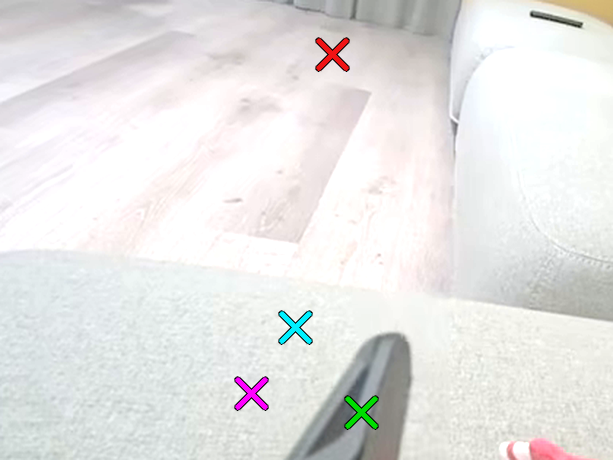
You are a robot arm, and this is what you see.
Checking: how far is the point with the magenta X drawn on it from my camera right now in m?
0.339
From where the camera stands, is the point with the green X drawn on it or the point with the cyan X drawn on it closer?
point with the green X drawn on it
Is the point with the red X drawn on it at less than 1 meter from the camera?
nope
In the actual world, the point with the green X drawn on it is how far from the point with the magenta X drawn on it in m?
0.257
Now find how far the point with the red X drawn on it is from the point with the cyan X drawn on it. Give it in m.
2.613
